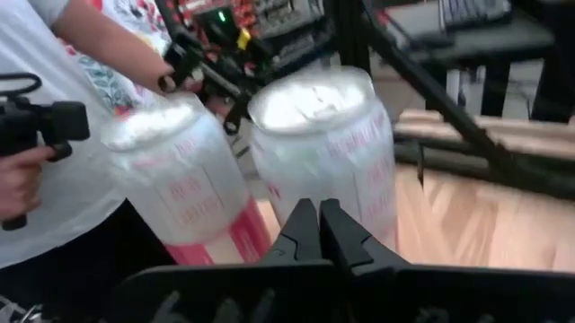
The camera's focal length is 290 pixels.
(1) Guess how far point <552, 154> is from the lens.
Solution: 41 cm
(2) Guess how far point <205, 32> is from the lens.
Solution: 53 cm
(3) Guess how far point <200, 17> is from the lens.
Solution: 52 cm
